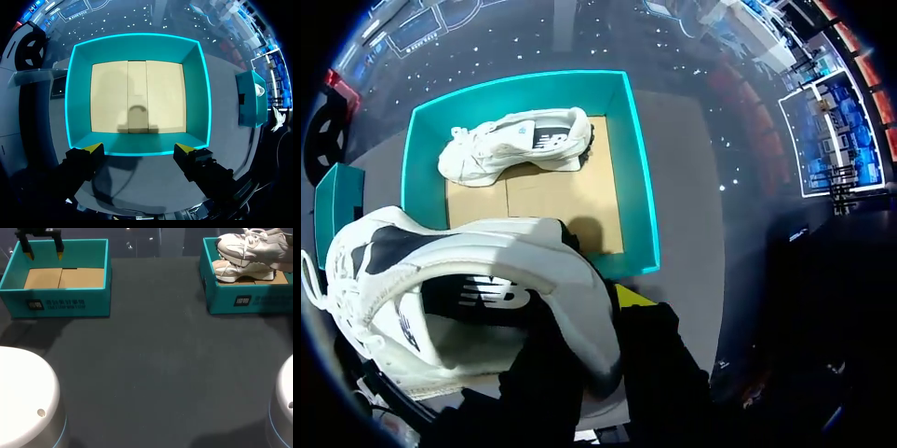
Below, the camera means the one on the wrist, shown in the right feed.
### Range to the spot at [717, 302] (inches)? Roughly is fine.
I'd estimate 17 inches.

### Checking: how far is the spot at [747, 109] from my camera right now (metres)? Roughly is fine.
Looks like 0.50 metres.

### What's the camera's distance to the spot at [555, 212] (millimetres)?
356 millimetres or so.

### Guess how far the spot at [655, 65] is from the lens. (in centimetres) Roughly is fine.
I'd estimate 43 centimetres.

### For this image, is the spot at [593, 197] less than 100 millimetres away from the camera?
Nope.

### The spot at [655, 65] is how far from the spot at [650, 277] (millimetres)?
Somewhere around 558 millimetres.

